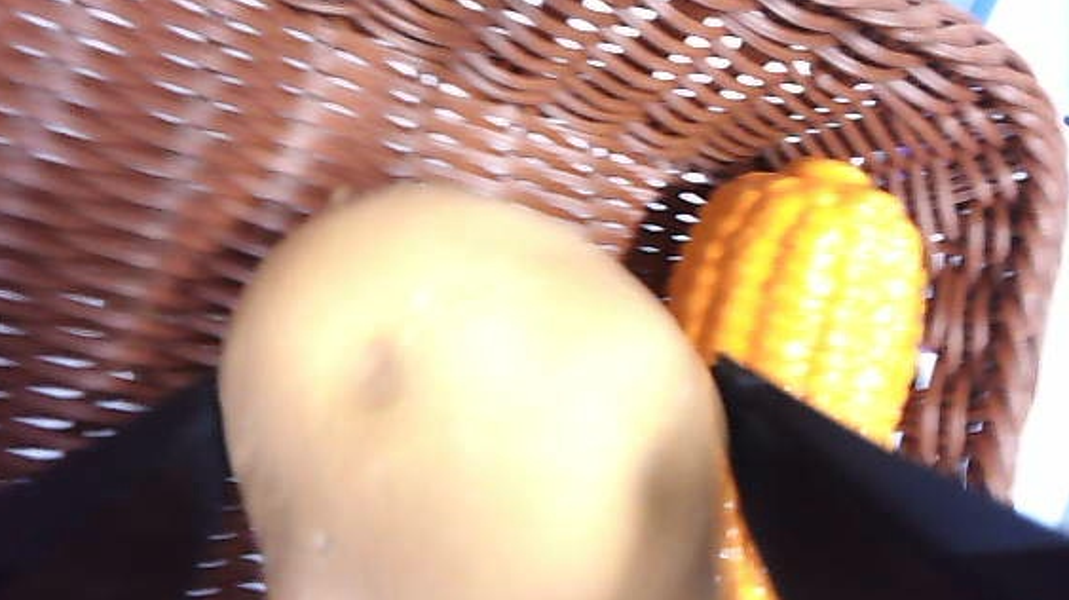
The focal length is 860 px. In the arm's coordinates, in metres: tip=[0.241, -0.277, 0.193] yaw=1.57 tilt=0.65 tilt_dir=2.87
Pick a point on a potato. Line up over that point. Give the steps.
Potato: pixel (475, 439)
Spot straight below the gripper: (479, 384)
Gap right in the picture ≈ -0.008 m
Gap up in the picture ≈ -0.009 m
Picture right, in the arm's axes = (cos(yaw), sin(yaw)) = (cos(1.57), sin(1.57)) = (0.001, 1.000)
Picture up, in the arm's axes = (-sin(yaw), cos(yaw)) = (-1.000, 0.001)
Move = gap right × picture right + gap up × picture up = -0.008 × (0.001, 1.000) + (-0.009) × (-1.000, 0.001) = (0.009, -0.008) m
Target = tip + move = (0.241, -0.277) + (0.009, -0.008) = (0.250, -0.285) m
Length of the move = √(0.009² + (-0.008)²) = 0.012 m
Lined up before moving (within 0.02 m)? 0.012 < 0.02, so yes
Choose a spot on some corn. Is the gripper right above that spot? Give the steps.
Corn: pixel (817, 287)
Spot straight below the gripper: (479, 384)
Gap right in the picture ≈ 0.082 m
Gap up in the picture ≈ 0.023 m
Picture right, in the arm's axes = (cos(yaw), sin(yaw)) = (cos(1.57), sin(1.57)) = (0.001, 1.000)
Picture up, in the arm's axes = (-sin(yaw), cos(yaw)) = (-1.000, 0.001)
Move = gap right × picture right + gap up × picture up = 0.082 × (0.001, 1.000) + 0.023 × (-1.000, 0.001) = (-0.023, 0.082) m
Target = tip + move = (0.241, -0.277) + (-0.023, 0.082) = (0.218, -0.195) m
Length of the move = √((-0.023)² + 0.082²) = 0.085 m
Lined up (within 0.02 m)? 0.085 ≥ 0.02, so no
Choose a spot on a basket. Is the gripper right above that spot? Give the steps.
Basket: pixel (88, 133)
Spot straight below the gripper: (479, 384)
Gap right in the picture ≈ -0.068 m
Gap up in the picture ≈ 0.048 m
Picture right, in the arm's axes = (cos(yaw), sin(yaw)) = (cos(1.57), sin(1.57)) = (0.001, 1.000)
Picture up, in the arm's axes = (-sin(yaw), cos(yaw)) = (-1.000, 0.001)
Move = gap right × picture right + gap up × picture up = -0.068 × (0.001, 1.000) + 0.048 × (-1.000, 0.001) = (-0.048, -0.068) m
Target = tip + move = (0.241, -0.277) + (-0.048, -0.068) = (0.193, -0.345) m
Length of the move = √((-0.048)² + (-0.068)²) = 0.083 m
Lined up (within 0.02 m)? 0.083 ≥ 0.02, so no
